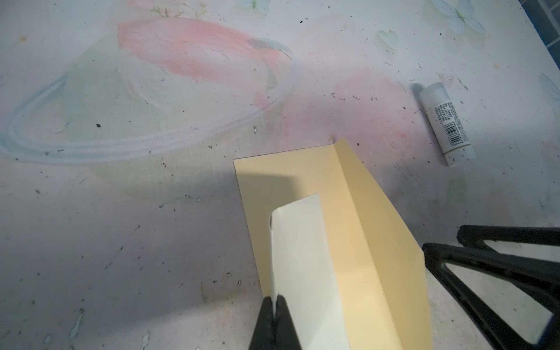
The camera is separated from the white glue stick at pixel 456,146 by 230 mm.
